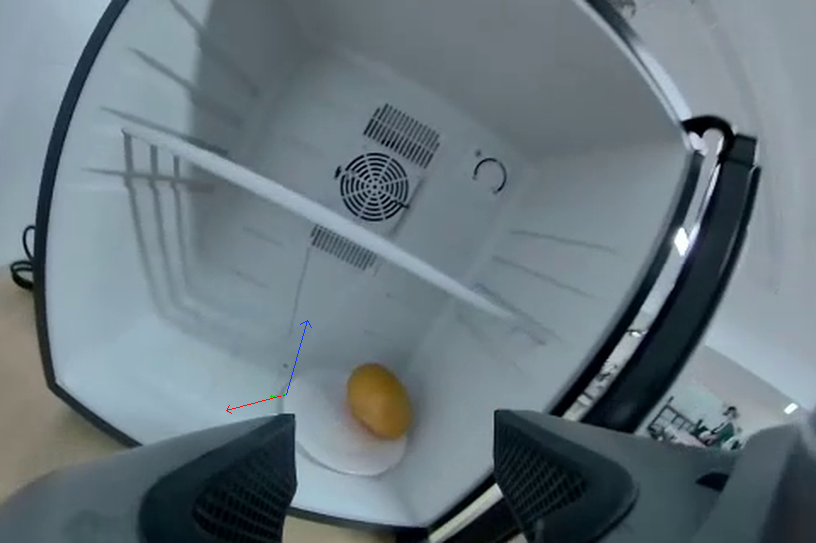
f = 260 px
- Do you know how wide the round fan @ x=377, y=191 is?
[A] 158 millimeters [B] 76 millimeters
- B
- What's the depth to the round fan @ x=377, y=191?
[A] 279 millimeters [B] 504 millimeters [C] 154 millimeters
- A
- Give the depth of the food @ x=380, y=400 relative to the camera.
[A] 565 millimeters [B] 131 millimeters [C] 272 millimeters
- C
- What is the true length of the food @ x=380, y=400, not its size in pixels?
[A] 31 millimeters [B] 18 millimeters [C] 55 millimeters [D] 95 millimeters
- D
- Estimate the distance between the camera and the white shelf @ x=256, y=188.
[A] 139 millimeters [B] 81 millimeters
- A
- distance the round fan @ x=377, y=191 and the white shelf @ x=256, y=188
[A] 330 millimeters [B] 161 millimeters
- B
